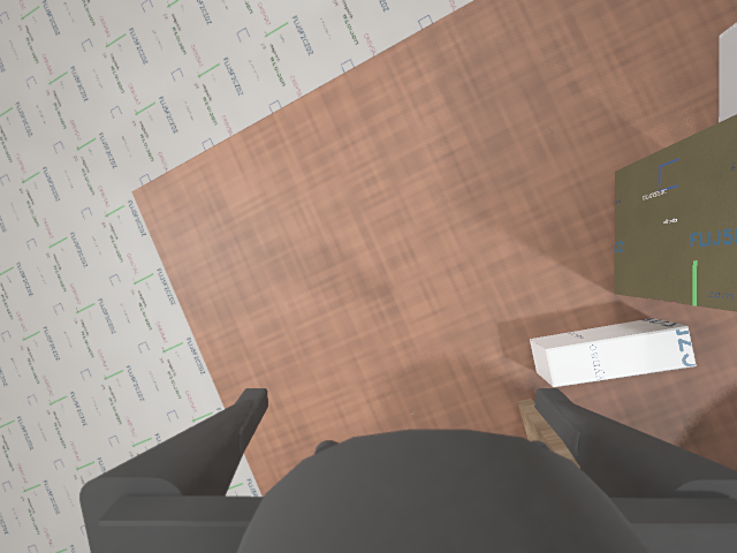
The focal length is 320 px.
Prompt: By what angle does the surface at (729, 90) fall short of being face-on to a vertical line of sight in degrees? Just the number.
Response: 90

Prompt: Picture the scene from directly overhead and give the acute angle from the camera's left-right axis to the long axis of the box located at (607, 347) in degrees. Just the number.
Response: 12

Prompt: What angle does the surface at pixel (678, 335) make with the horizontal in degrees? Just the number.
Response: 1

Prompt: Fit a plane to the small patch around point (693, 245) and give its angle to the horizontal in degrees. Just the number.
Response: 90

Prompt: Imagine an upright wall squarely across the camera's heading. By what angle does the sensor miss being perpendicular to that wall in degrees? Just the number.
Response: 8

